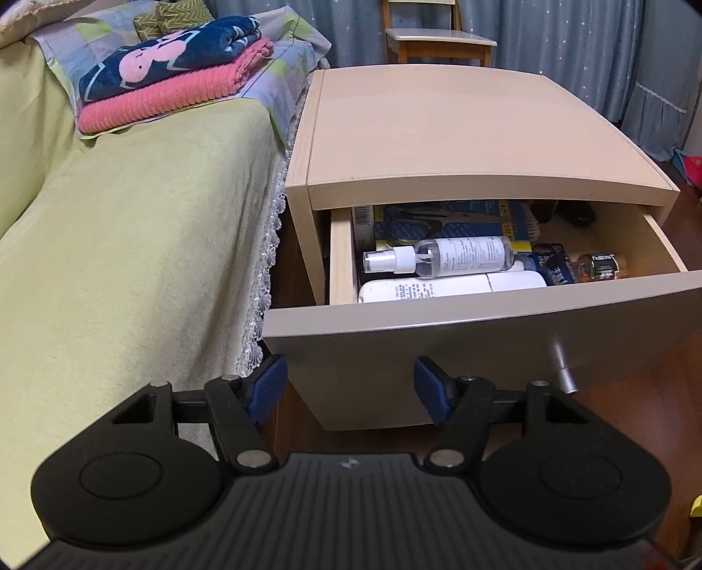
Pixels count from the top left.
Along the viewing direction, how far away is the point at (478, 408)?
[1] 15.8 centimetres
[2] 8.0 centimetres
2
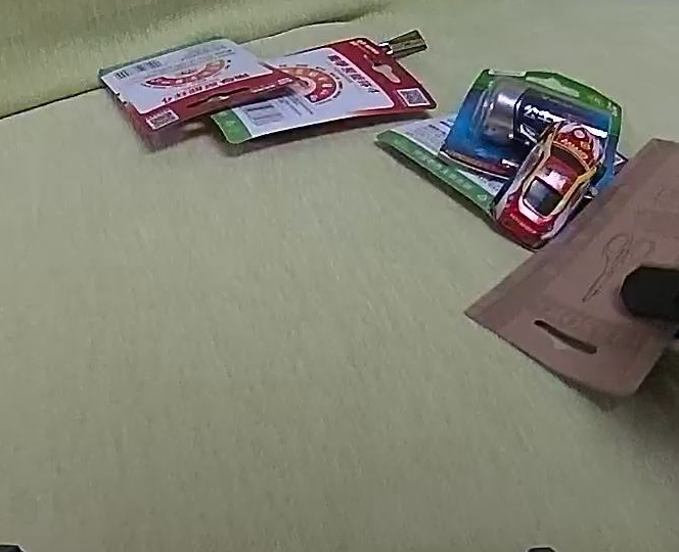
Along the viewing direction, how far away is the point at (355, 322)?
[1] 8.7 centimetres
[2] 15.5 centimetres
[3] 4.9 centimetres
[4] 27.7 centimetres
4
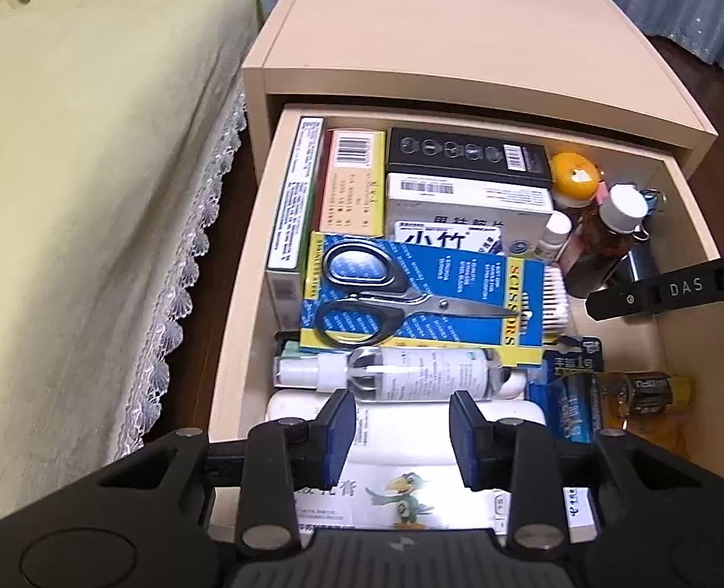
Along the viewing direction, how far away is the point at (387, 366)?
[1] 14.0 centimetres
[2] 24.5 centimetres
2
